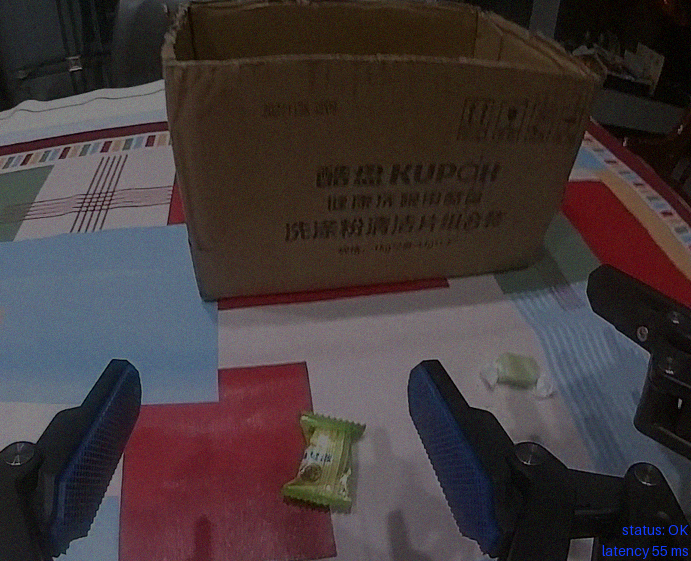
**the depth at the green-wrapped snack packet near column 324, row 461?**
18.9 centimeters

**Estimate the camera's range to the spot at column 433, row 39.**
30.5 centimeters

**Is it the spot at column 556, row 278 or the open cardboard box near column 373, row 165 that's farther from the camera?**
the spot at column 556, row 278

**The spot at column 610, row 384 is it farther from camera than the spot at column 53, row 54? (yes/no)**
no

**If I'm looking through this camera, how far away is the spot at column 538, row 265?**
31.4 centimeters

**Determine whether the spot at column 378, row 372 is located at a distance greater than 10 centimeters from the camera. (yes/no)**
yes

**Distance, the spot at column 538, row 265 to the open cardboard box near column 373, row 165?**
17.4 centimeters

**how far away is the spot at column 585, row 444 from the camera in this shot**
21.2 centimeters

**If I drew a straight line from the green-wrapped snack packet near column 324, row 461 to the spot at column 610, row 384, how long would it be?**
18.6 centimeters

